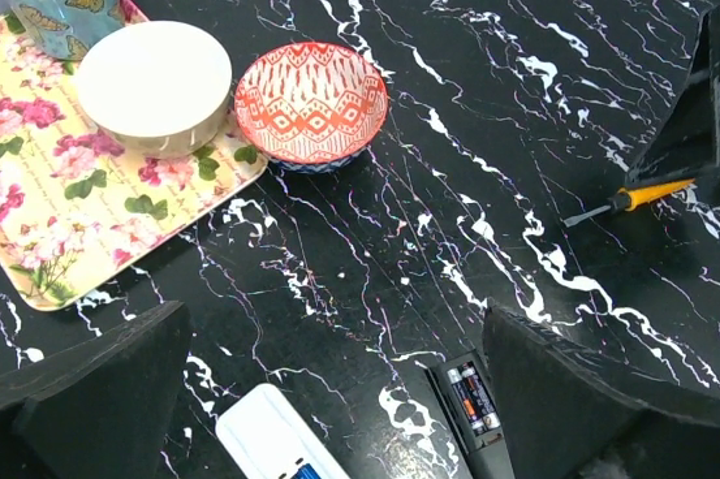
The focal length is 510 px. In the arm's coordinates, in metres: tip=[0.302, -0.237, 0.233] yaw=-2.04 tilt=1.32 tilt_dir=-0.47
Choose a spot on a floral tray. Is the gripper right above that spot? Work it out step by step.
Floral tray: pixel (12, 219)
Spot straight below the gripper: (327, 419)
Error right in the picture ≈ -0.254 m
Error up in the picture ≈ 0.145 m
Picture right, in the arm's axes = (cos(yaw), sin(yaw)) = (cos(-2.04), sin(-2.04)) = (-0.452, -0.892)
Picture up, in the arm's axes = (-sin(yaw), cos(yaw)) = (0.892, -0.452)
Move = error right · picture right + error up · picture up = -0.254 · (-0.452, -0.892) + 0.145 · (0.892, -0.452) = (0.244, 0.161) m
New position = tip + move = (0.302, -0.237) + (0.244, 0.161) = (0.546, -0.076) m
Length of the move = √(0.244² + 0.161²) = 0.292 m
Lined up (within 0.02 m)? 0.292 ≥ 0.02, so no
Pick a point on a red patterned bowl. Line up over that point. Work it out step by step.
Red patterned bowl: pixel (311, 102)
Spot straight below the gripper: (327, 419)
Error right in the picture ≈ -0.020 m
Error up in the picture ≈ 0.260 m
Picture right, in the arm's axes = (cos(yaw), sin(yaw)) = (cos(-2.04), sin(-2.04)) = (-0.452, -0.892)
Picture up, in the arm's axes = (-sin(yaw), cos(yaw)) = (0.892, -0.452)
Move = error right · picture right + error up · picture up = -0.020 · (-0.452, -0.892) + 0.260 · (0.892, -0.452) = (0.241, -0.100) m
New position = tip + move = (0.302, -0.237) + (0.241, -0.100) = (0.543, -0.337) m
Length of the move = √(0.241² + (-0.100)²) = 0.261 m
Lined up already (within 0.02 m)? 0.261 ≥ 0.02, so no
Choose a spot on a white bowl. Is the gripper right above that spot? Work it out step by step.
White bowl: pixel (154, 85)
Spot straight below the gripper: (327, 419)
Error right in the picture ≈ -0.136 m
Error up in the picture ≈ 0.226 m
Picture right, in the arm's axes = (cos(yaw), sin(yaw)) = (cos(-2.04), sin(-2.04)) = (-0.452, -0.892)
Picture up, in the arm's axes = (-sin(yaw), cos(yaw)) = (0.892, -0.452)
Move = error right · picture right + error up · picture up = -0.136 · (-0.452, -0.892) + 0.226 · (0.892, -0.452) = (0.263, 0.019) m
New position = tip + move = (0.302, -0.237) + (0.263, 0.019) = (0.565, -0.218) m
Length of the move = √(0.263² + 0.019²) = 0.264 m
Lined up (within 0.02 m)? 0.264 ≥ 0.02, so no
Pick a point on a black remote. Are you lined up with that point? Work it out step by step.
Black remote: pixel (483, 434)
Spot straight below the gripper: (327, 419)
Error right in the picture ≈ 0.103 m
Error up in the picture ≈ -0.009 m
Picture right, in the arm's axes = (cos(yaw), sin(yaw)) = (cos(-2.04), sin(-2.04)) = (-0.452, -0.892)
Picture up, in the arm's axes = (-sin(yaw), cos(yaw)) = (0.892, -0.452)
Move = error right · picture right + error up · picture up = 0.103 · (-0.452, -0.892) + (-0.009) · (0.892, -0.452) = (-0.055, -0.088) m
New position = tip + move = (0.302, -0.237) + (-0.055, -0.088) = (0.247, -0.325) m
Length of the move = √((-0.055)² + (-0.088)²) = 0.104 m
Lined up (within 0.02 m)? 0.104 ≥ 0.02, so no
